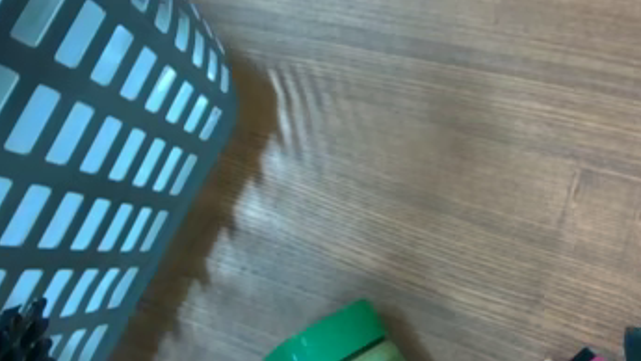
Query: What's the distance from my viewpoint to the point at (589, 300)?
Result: Around 0.332 meters.
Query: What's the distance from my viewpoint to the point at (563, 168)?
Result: Around 0.347 meters.
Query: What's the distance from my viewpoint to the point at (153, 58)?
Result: Around 0.271 meters.
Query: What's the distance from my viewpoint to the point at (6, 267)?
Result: Around 0.244 meters.
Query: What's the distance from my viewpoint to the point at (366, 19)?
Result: Around 0.396 meters.
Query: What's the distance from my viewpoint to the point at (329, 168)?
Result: Around 0.385 meters.
